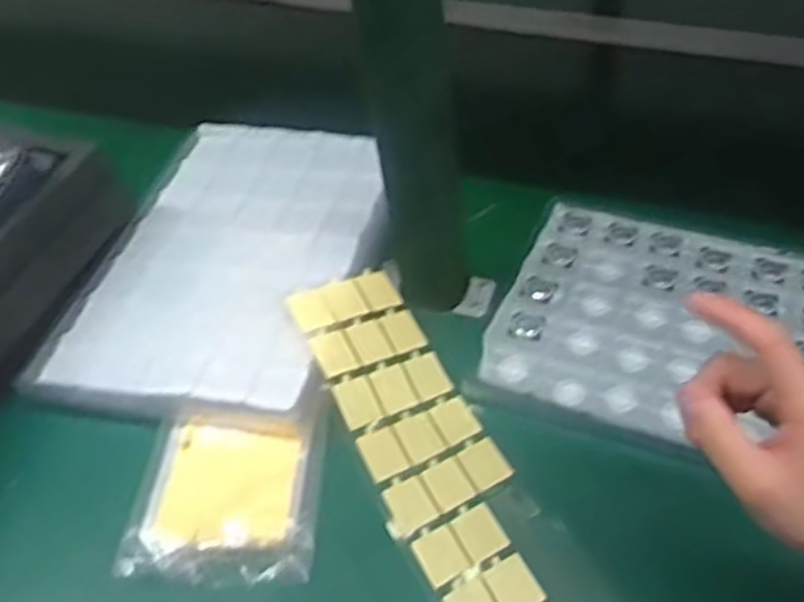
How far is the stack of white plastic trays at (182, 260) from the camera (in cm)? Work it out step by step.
Edge pixels: (339, 133), (137, 417)
Physical size ≈ 29.1 cm
Apparent size = √((339 - 137)² + (417 - 133)²) = 349 px
Focal length ≈ 790 px
Depth = focal length × physical size / apparent size = 790 × 29.1 / 349 = 65.9 cm
